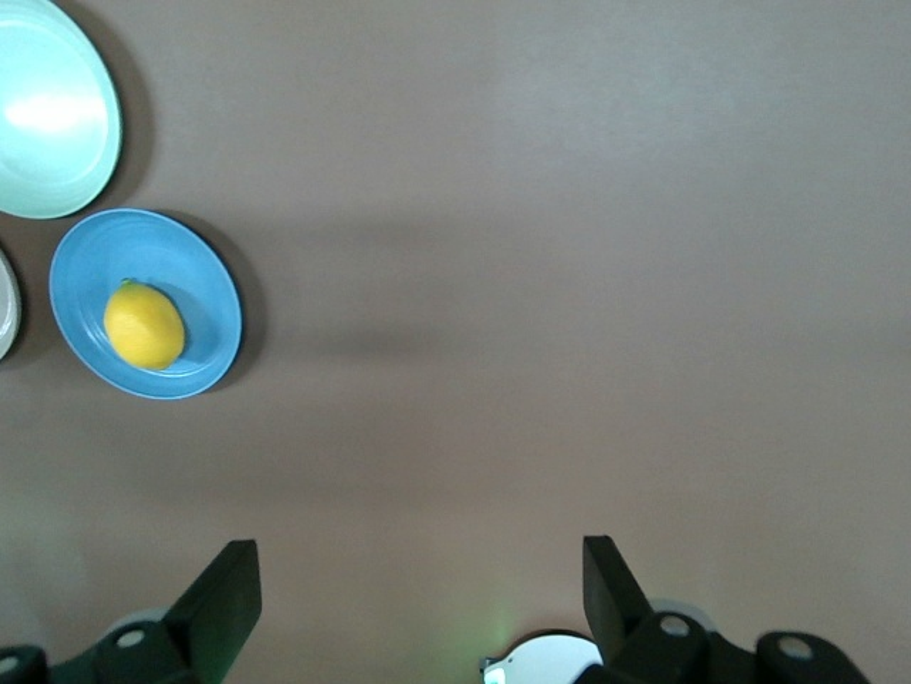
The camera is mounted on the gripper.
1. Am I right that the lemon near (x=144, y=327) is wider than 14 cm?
No
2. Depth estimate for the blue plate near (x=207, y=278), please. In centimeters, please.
Close to 54.3 cm.
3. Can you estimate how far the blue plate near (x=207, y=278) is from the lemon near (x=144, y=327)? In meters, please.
Just about 0.073 m.
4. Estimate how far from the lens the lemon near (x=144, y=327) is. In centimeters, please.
Around 51.7 cm.
